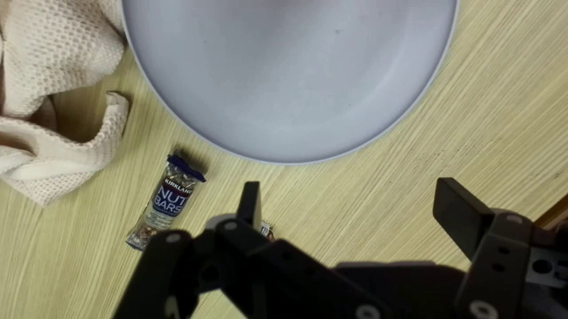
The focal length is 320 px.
> Give an estimate of the distance between the round grey plate at 293,89 and the point at 494,98. Report lengths in inches. Round it. Leave out the unit.
7
> Is the distance from the camera to the round grey plate at 293,89 greater than the distance to the dark blue nut bar at 166,201?
no
> Between the crumpled cream cloth at 58,53 and the dark blue nut bar at 166,201, how far is it, in inches? Round it. Leave out the unit.
7
> Depth check: which is nearer the camera, the point at 416,161 or the crumpled cream cloth at 58,53?
crumpled cream cloth at 58,53
